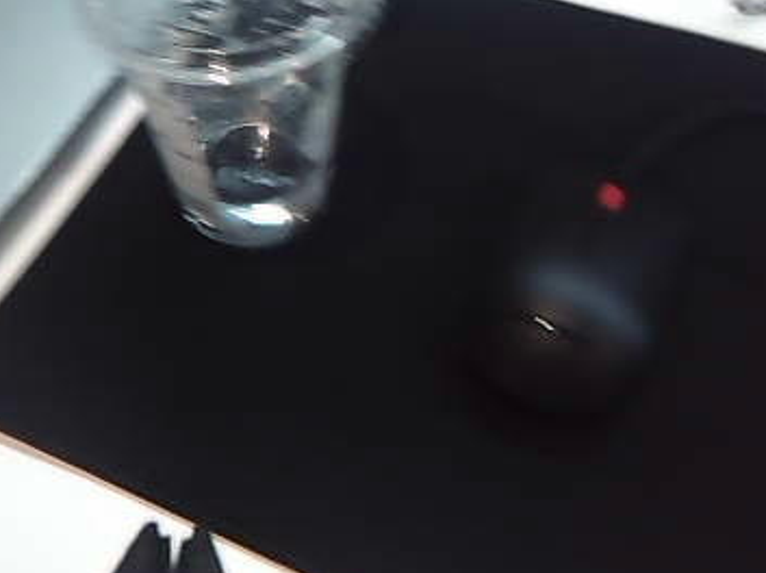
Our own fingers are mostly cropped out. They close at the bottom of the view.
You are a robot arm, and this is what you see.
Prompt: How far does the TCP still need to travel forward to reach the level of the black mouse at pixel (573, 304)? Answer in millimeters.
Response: About 194 millimetres.

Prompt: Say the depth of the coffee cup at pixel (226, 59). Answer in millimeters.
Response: Around 292 millimetres.

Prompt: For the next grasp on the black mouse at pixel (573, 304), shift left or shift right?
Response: Going by the photo, right.

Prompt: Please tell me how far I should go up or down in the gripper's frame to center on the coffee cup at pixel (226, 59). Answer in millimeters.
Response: For the arm to point straight at the coffee cup at pixel (226, 59), its up/down shift in the gripper frame is 40 millimetres down.

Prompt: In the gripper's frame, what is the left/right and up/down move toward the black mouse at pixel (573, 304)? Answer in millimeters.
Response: It's 103 millimetres to the right and 121 millimetres down.

